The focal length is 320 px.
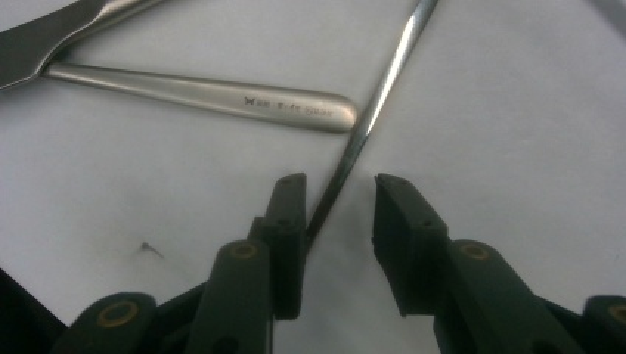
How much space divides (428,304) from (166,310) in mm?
56

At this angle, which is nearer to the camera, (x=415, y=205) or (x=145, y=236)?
(x=415, y=205)

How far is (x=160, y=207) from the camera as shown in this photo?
0.388 ft

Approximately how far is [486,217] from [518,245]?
1.6 centimetres

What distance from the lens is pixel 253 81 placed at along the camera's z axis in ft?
0.371

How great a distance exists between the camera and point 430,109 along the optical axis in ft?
0.367

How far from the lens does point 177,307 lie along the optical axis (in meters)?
0.062

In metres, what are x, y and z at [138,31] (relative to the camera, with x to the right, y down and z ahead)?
(-0.061, -0.051, 0.112)

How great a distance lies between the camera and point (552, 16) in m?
0.108

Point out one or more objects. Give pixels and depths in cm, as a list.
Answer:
- thin metal rod [369,111]: 11.3 cm

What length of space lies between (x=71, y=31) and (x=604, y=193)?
19.3 centimetres

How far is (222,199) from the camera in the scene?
11.7 centimetres

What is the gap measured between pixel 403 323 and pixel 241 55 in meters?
0.114

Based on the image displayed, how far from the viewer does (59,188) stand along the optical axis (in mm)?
119

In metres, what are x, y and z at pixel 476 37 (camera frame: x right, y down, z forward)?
(0.056, -0.048, 0.109)

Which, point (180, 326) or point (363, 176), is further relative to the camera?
point (363, 176)

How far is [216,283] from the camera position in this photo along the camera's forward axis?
58 mm
